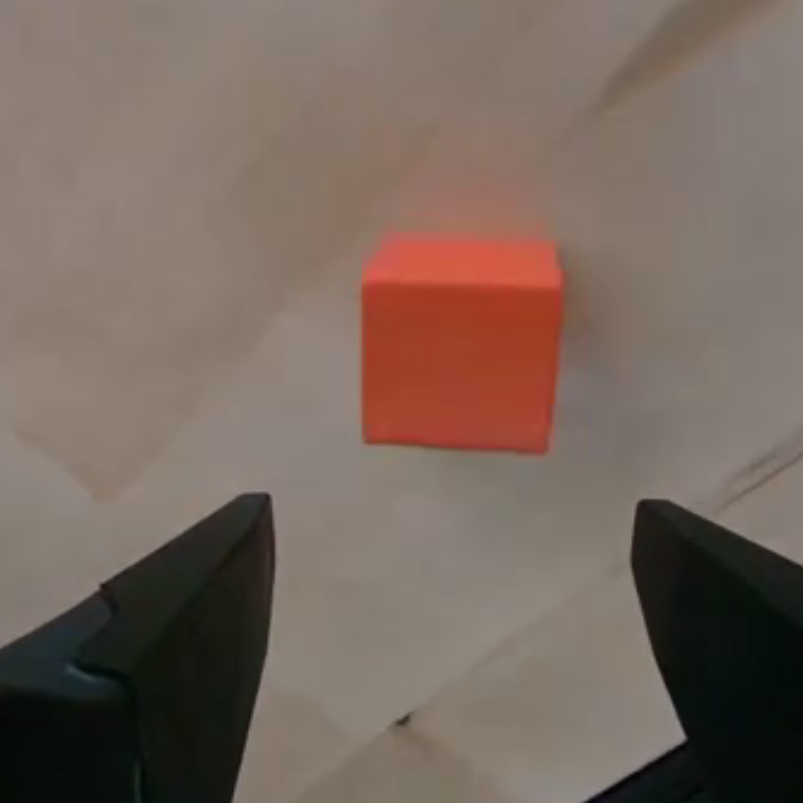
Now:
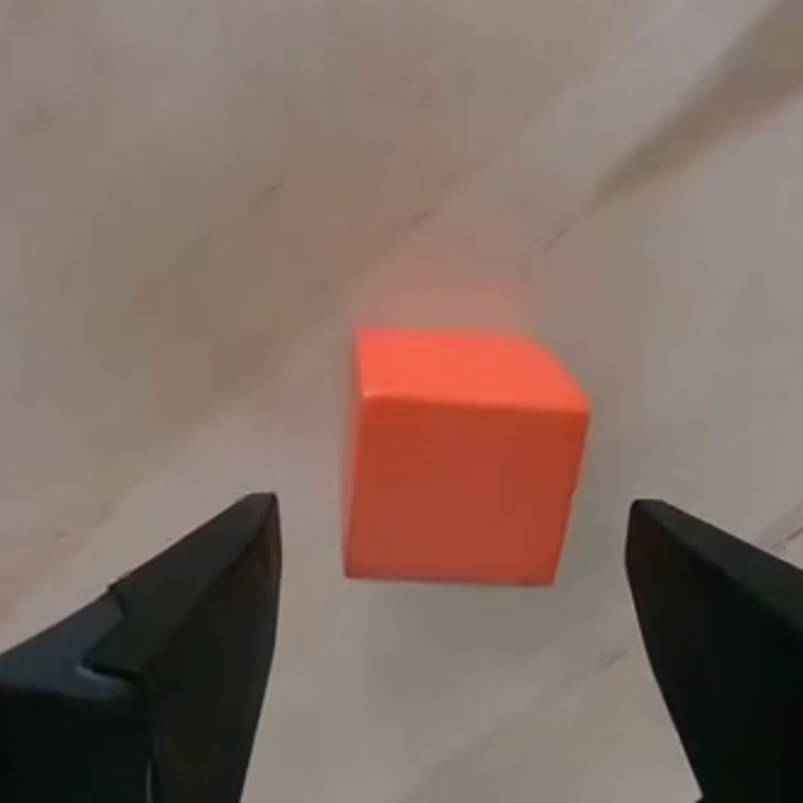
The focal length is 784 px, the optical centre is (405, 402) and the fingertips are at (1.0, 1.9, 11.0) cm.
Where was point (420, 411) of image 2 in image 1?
[411, 292]
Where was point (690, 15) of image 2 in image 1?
out of view
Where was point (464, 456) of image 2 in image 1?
[452, 333]
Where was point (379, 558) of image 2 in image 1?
[392, 426]
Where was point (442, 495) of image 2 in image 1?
[436, 367]
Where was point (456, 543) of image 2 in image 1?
[453, 411]
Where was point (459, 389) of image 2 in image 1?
[447, 275]
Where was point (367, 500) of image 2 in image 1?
[373, 368]
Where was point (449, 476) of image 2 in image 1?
[441, 350]
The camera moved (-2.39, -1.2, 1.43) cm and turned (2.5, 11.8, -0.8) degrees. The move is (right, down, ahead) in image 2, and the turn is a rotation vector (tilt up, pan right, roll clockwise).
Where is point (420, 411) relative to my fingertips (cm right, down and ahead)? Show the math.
Same point in image 1: (411, 292)
Lens distortion: small
With the camera's turn undone = (411, 292) rotated by (-2.5, -11.8, 0.8) degrees = (249, 324)
Shift in x = 249 - 420 = -171 px
Pixels from centre = 249 - 405 = -156 px
Depth = (focal length · move right - pixels from centre · move ahead) / shift = (784 · (-2.39) - (-156) · 1.43) / (-171) = (-1873.76 - (-223.08)) / (-171) = -1650.68 / (-171) = 9.7 cm
Right of the camera = (x - centre x) · depth / focal length = (420 - 405) · 9.7 / 784 = 0.2 cm
Down from the camera = (y - centre y) · depth / focal length = (411 - 402) · 9.7 / 784 = 0.1 cm
From the fingertips = (right, down, depth) - fingertips = (0.2, 0.1, 9.7) - (1.0, 1.9, 11.0) = (-0.8, -1.8, -1.3) cm
Between the fingers? no
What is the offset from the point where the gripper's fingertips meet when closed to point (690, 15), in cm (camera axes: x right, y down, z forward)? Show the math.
Same point in image 1: out of view, so can't triangulate
Depth ≈ 11.1 cm
Right of the camera = (x - centre x) · depth / focal length = (690 - 405) · 11.1 / 784 = 4.0 cm
Down from the camera = (y - centre y) · depth / focal length = (15 - 402) · 11.1 / 784 = -5.5 cm
From the fingertips = (right, down, depth) - fingertips = (4.0, -5.5, 11.1) - (1.0, 1.9, 11.0) = (3.0, -7.4, 0.1) cm
Between the fingers? no
